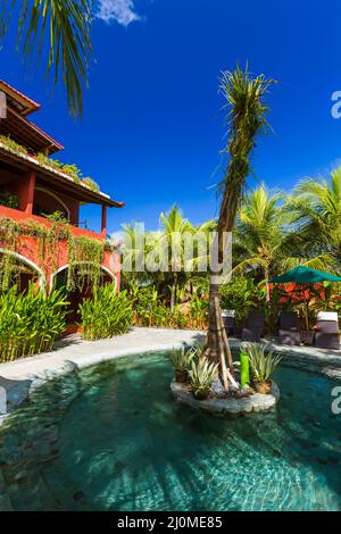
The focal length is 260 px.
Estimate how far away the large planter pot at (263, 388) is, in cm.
487.9
